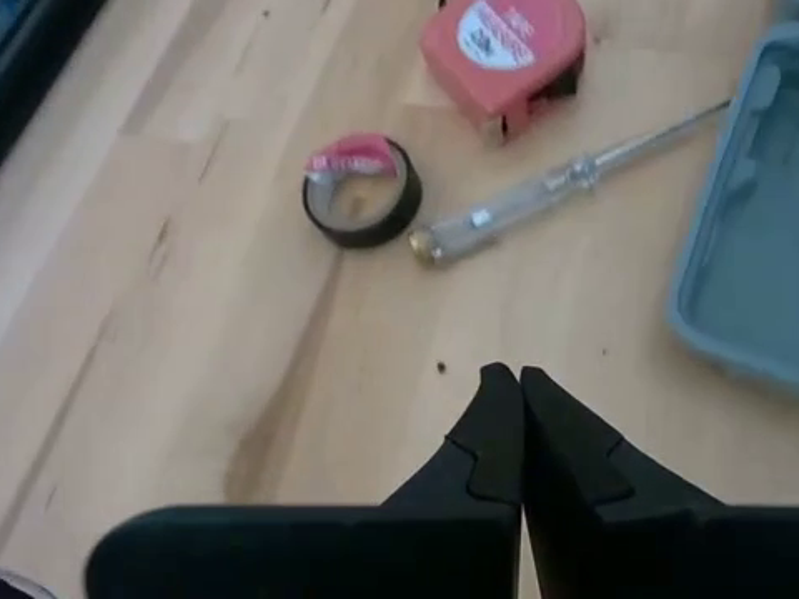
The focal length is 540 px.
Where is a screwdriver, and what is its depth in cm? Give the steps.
Pixel: (460, 235)
Edge pixels: (416, 254), (679, 137)
Span in the image = √((679 - 416)² + (254 - 137)²) = 288 px
Real span ≈ 10.6 cm
Distance = focal length · real span / span in the image = 540 · 10.6 / 288 = 19.9 cm
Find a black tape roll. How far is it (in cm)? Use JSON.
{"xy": [363, 238], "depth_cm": 19.2}
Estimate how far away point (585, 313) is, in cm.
17.8
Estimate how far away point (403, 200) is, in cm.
19.1
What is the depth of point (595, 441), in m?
0.07
